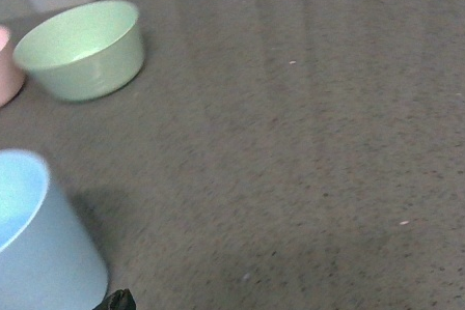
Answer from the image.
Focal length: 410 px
**Question:** For the gripper to distance itself from the green bowl near column 62, row 44, does it need to move left or right?
**Answer:** Right.

**Question:** If the free cup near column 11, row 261 is moved to line up with the still gripper, must that move be to the right? Return a boolean.
**Answer:** True

**Question:** Relative to the green bowl near column 62, row 44, is the free cup farther from or closer to the camera?
**Answer:** Closer.

